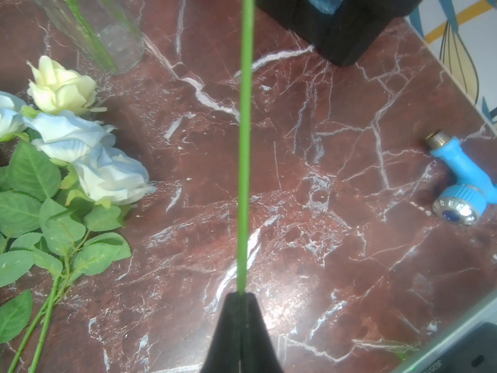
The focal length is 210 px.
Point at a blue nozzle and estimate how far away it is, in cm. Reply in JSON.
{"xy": [464, 200], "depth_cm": 23.0}
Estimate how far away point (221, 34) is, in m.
0.299
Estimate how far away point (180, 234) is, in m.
0.258
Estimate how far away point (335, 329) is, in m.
0.243
